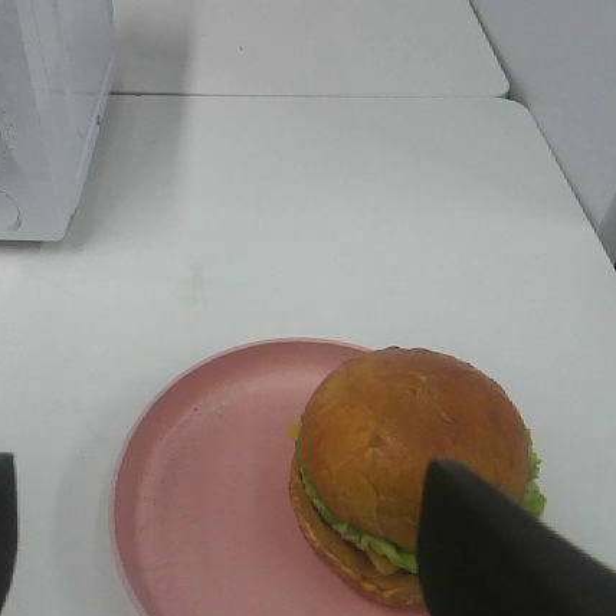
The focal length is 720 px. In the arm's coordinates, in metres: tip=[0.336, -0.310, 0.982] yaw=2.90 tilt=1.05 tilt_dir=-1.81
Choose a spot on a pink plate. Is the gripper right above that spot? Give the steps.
Pink plate: pixel (222, 574)
Where the gripper would land: below the picture
Gap right in the picture ≈ 0.004 m
Gap up in the picture ≈ 0.078 m
Picture right, in the arm's axes = (cos(yaw), sin(yaw)) = (cos(2.90), sin(2.90)) = (-0.971, 0.239)
Picture up, in the arm's axes = (-sin(yaw), cos(yaw)) = (-0.239, -0.971)
Move = gap right * picture right + gap up * picture up = 0.004 * (-0.971, 0.239) + 0.078 * (-0.239, -0.971) = (-0.023, -0.075) m
Goal = tip + move = (0.336, -0.310) + (-0.023, -0.075) = (0.313, -0.385) m
Distance to move = sqrt((-0.023)^2 + (-0.075)^2) = 0.078 m
Lined up (within 0.02 m)? 0.078 >= 0.02, so no
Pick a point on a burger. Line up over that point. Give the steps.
Burger: pixel (395, 409)
Where the gripper would land: below the picture
Gap right in the picture ≈ 0.079 m
Gap up in the picture ≈ 0.117 m
Picture right, in the arm's axes = (cos(yaw), sin(yaw)) = (cos(2.90), sin(2.90)) = (-0.971, 0.239)
Picture up, in the arm's axes = (-sin(yaw), cos(yaw)) = (-0.239, -0.971)
Move = gap right * picture right + gap up * picture up = 0.079 * (-0.971, 0.239) + 0.117 * (-0.239, -0.971) = (-0.105, -0.095) m
Goal = tip + move = (0.336, -0.310) + (-0.105, -0.095) = (0.231, -0.405) m
Distance to move = sqrt((-0.105)^2 + (-0.095)^2) = 0.142 m
Lined up to begin with (within 0.02 m)? 0.142 >= 0.02, so no
